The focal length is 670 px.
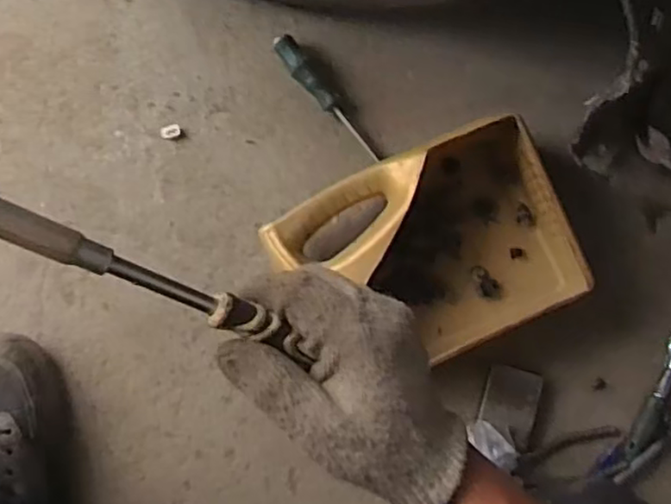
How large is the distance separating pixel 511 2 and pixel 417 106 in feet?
0.492

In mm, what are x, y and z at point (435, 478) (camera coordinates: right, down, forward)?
(50, 109, 335)

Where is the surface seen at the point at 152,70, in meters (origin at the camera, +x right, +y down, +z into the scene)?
(-0.204, -0.205, 0.757)

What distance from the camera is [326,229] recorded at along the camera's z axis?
0.743 m

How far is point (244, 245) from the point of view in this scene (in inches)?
29.45

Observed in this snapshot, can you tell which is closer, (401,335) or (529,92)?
(401,335)

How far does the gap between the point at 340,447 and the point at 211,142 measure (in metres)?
0.503

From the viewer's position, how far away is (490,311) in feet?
2.383

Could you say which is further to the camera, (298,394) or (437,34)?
(437,34)

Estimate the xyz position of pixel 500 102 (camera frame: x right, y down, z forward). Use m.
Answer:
(0.195, -0.177, 0.771)

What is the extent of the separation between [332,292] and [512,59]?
1.702ft

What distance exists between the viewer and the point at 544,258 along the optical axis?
73.8 centimetres

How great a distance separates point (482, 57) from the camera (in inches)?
29.48

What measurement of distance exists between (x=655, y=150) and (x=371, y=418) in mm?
396

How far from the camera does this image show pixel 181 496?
28.79 inches

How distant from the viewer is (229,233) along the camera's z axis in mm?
748

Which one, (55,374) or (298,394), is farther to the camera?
(55,374)

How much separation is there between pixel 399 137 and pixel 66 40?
1.271 ft

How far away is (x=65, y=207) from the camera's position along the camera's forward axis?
0.762 meters

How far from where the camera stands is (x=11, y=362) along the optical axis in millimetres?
689

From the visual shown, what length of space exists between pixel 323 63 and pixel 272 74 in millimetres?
60
